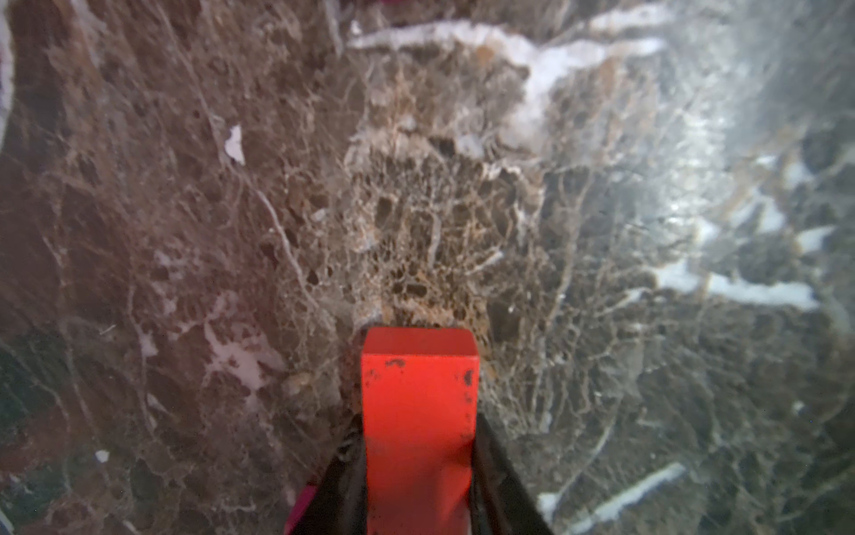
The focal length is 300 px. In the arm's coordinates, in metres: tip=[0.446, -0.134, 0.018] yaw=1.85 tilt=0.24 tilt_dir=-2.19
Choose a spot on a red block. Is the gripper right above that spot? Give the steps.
Red block: at (419, 407)
Where the gripper would land: (420, 429)
Offset right in the image ≈ 0.002 m
Offset up in the image ≈ 0.019 m
Image right, in the arm's axes = (cos(yaw), sin(yaw)) = (cos(1.85), sin(1.85)) = (-0.276, 0.961)
Image up, in the arm's axes = (-sin(yaw), cos(yaw)) = (-0.961, -0.276)
Move = offset right * image right + offset up * image up = 0.002 * (-0.276, 0.961) + 0.019 * (-0.961, -0.276) = (-0.019, -0.003) m
New position = tip + move = (0.446, -0.134) + (-0.019, -0.003) = (0.427, -0.137) m
Length of the move = sqrt((-0.019)^2 + (-0.003)^2) = 0.019 m
Lined up (within 0.02 m)? 0.019 < 0.02, so yes
